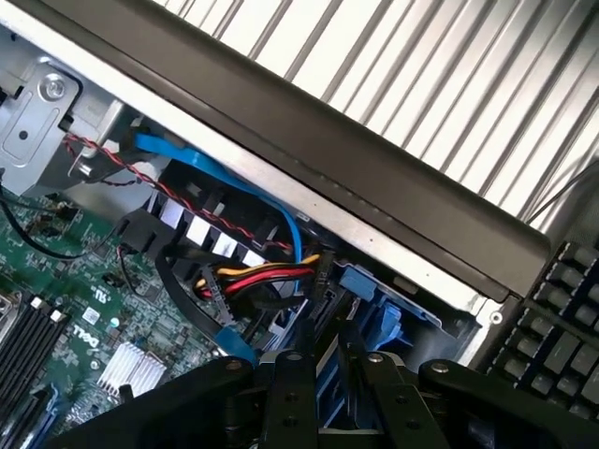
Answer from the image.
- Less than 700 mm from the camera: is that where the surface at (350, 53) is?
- yep
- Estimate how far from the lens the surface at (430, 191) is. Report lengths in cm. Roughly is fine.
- 16 cm
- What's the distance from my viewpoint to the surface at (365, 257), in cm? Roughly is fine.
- 18 cm
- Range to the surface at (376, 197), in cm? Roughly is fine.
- 16 cm
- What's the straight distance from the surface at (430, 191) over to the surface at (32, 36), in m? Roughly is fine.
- 0.20 m
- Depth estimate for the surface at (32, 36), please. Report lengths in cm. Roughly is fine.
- 17 cm
